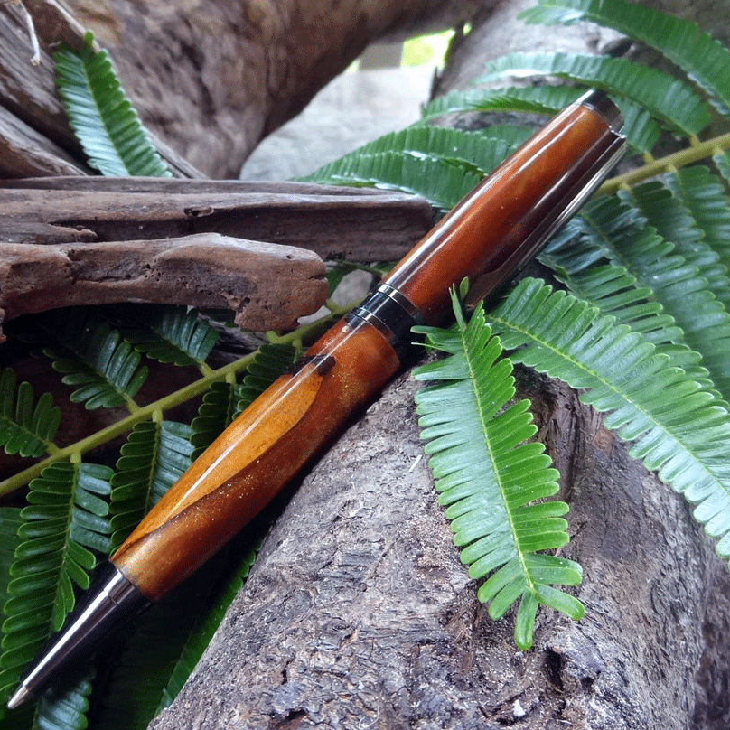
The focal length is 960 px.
less depth (the fern leaflet at <493, 477> vs the pen clip at <548, 224>) = the fern leaflet
the ballpoint pen at <346, 370> z distance from camera = 0.157 m
estimated depth of the metal center band at <388, 316> = 0.159 m
the pen cap at <512, 210> camera distance = 0.161 m
the metal center band at <388, 316> ↔ the ballpoint pen at <346, 370> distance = 0.012 m
which nearer the surface at <614, 10> or the surface at <636, 500> = the surface at <636, 500>
the surface at <139, 687> z-depth = 0.156 m
lens-to-surface at <98, 389> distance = 0.172 m
